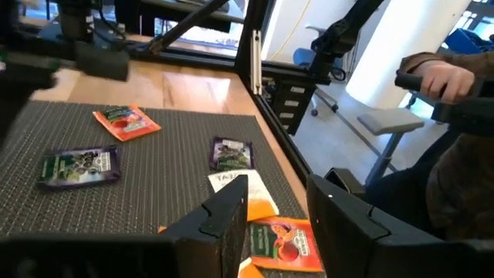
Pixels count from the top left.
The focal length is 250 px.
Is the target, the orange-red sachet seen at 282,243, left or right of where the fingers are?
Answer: right
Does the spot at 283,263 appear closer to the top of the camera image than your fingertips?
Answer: no
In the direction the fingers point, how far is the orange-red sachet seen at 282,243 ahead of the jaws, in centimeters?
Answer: 12.3
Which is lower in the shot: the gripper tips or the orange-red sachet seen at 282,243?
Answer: the orange-red sachet seen at 282,243
